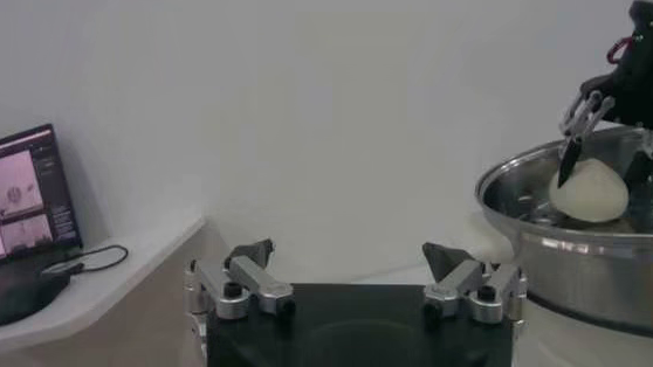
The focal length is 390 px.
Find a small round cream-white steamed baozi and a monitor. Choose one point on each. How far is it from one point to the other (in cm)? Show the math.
Small round cream-white steamed baozi: at (591, 196), depth ≈ 41.1 cm
Monitor: at (16, 214), depth ≈ 77.0 cm
Gap in the image plane ≈ 92.2 cm
Depth gap = 77.0 - 41.1 = 35.9 cm
Straight-line distance = √(gap in the image plane² + depth gap²) = √(92.2² + 35.9²) = 98.9 cm
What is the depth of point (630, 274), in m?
0.24
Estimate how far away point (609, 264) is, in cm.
25.2
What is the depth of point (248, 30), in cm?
70.2
